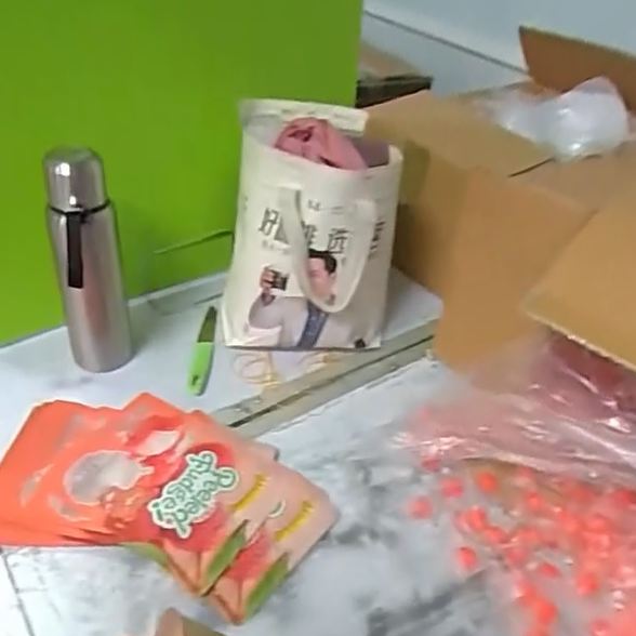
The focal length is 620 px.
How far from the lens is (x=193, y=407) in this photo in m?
0.769

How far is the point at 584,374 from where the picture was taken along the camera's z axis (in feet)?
2.140

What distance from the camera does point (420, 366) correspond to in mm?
849

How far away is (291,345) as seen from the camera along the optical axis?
0.830 metres

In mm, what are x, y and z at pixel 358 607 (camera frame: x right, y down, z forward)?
(38, 271, 585)

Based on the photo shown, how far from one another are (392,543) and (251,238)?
385 millimetres

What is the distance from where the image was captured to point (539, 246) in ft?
2.670

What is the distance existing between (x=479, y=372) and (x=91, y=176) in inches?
19.82

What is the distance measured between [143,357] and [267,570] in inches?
13.05

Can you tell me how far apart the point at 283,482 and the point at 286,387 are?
147mm

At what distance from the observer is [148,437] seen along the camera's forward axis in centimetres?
69.6

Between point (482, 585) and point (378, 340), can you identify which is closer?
point (482, 585)

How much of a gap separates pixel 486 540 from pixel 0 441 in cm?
52.7

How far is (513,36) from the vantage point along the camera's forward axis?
136.0 cm

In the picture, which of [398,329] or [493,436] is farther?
[398,329]

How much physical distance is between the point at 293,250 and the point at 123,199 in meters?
0.262

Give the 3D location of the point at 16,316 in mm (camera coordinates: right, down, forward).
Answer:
(-365, -2, 756)

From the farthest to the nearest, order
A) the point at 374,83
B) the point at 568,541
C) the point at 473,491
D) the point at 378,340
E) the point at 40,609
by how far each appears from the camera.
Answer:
the point at 374,83 → the point at 378,340 → the point at 473,491 → the point at 568,541 → the point at 40,609

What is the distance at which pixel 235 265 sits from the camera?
31.56 inches

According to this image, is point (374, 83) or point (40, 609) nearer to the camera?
point (40, 609)

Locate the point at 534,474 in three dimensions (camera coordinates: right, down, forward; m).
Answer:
(0.239, 0.172, 0.688)

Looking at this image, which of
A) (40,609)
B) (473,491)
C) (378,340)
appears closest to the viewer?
(40,609)

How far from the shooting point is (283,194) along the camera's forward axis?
0.711 metres
